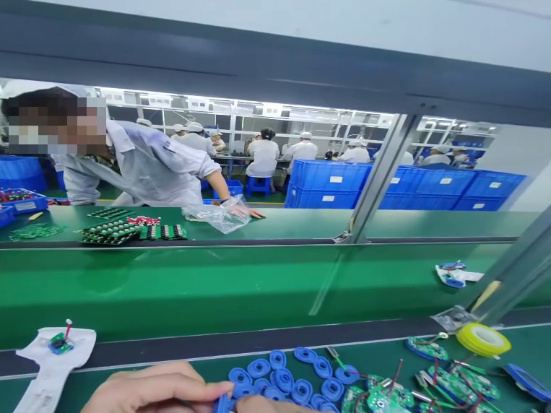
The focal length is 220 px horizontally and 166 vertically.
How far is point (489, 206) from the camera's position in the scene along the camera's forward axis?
3.06m

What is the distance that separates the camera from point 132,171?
844 mm

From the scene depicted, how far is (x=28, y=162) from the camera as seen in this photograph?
105.35 inches

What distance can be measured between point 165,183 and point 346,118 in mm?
4030

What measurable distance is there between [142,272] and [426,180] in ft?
8.53

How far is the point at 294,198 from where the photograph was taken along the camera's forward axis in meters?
2.20

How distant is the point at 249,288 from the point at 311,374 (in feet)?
2.23

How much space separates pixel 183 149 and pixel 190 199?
0.39 metres

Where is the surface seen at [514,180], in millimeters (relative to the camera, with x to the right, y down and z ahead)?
(2522, -343, 2843)

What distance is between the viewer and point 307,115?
4.45 m

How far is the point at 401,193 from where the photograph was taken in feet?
7.67

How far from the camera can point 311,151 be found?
138.55 inches

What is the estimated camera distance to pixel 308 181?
78.84 inches

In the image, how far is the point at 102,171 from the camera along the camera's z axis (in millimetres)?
844

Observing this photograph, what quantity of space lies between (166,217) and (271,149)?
275.9 cm

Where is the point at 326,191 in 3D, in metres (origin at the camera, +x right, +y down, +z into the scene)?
(0.432, -0.165, 2.077)

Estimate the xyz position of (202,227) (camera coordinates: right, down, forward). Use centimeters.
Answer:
(-26.0, 9.7, 76.6)
